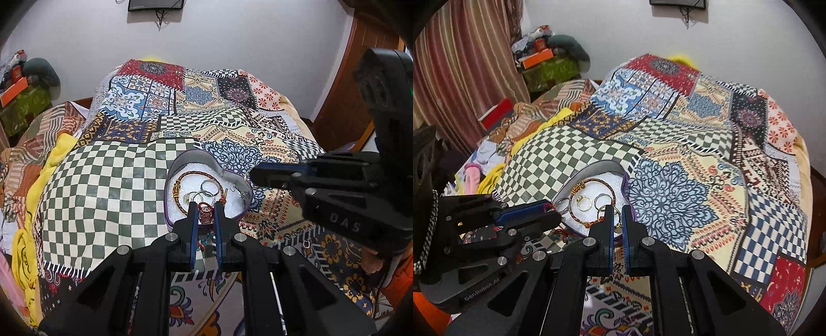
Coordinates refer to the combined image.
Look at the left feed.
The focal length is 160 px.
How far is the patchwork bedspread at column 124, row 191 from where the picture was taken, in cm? 17.0
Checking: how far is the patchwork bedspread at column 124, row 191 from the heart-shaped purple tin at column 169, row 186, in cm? 5.9
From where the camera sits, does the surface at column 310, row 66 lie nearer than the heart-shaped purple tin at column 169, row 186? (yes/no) No
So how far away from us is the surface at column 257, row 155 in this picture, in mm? 259
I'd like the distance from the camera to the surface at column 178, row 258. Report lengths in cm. 6.7
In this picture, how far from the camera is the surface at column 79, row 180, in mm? 150
